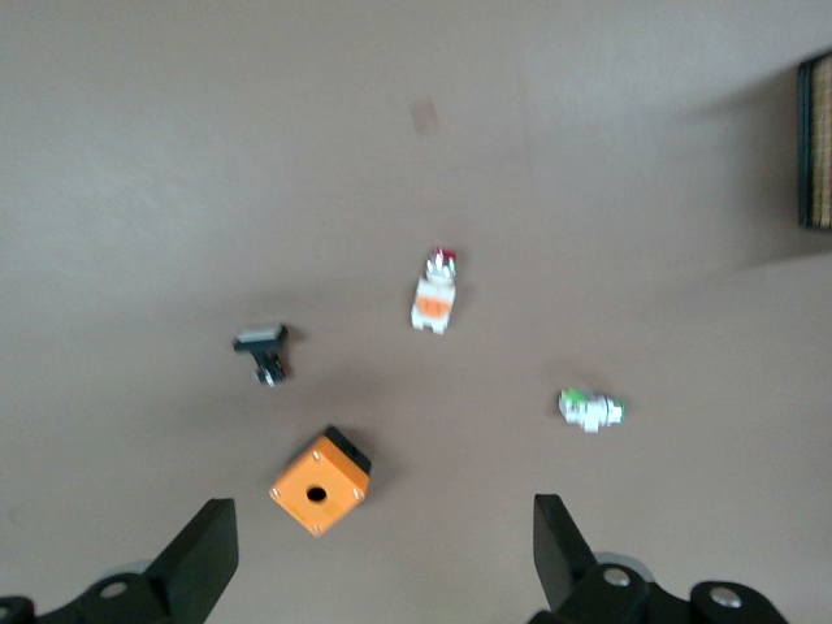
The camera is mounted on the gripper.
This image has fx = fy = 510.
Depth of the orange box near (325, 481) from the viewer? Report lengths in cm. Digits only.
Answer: 52.1
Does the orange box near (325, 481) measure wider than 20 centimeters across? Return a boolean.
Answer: False
